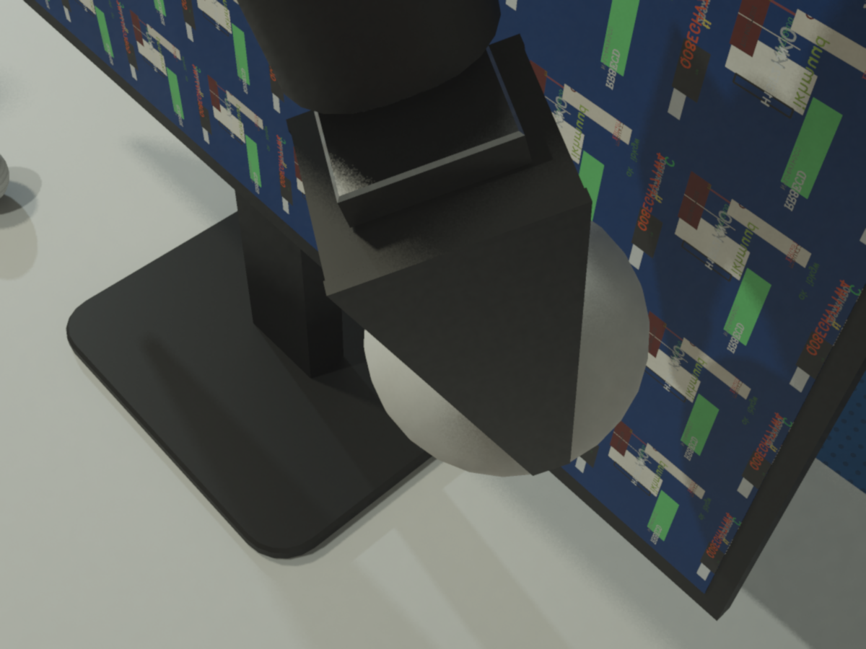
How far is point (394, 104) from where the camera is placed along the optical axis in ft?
0.473

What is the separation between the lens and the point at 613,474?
1.470 feet

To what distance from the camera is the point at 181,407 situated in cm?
65.9

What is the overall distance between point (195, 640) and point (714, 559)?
285 millimetres

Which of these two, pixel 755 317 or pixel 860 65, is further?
pixel 755 317

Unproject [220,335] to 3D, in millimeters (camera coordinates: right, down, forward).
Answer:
(-127, 7, 692)

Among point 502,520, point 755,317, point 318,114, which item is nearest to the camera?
point 318,114

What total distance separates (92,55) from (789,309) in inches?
17.54

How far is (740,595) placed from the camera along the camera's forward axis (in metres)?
0.611

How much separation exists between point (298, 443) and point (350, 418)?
33 mm

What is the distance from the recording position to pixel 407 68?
137mm

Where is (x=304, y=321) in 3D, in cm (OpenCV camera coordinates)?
(-7.1, -0.1, 63.5)

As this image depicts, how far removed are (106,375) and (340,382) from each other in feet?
0.445

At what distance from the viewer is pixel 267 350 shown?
686 millimetres

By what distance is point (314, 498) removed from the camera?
24.65 inches

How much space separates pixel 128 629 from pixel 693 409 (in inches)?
13.40

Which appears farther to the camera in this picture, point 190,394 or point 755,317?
point 190,394

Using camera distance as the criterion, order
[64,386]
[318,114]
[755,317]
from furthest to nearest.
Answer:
[64,386] > [755,317] > [318,114]

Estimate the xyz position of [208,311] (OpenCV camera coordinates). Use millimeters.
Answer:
(-136, -8, 703)

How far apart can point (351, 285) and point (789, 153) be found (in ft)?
0.620

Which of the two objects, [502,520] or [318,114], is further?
[502,520]

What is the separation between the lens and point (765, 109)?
0.292 m

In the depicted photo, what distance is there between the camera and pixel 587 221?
140 mm
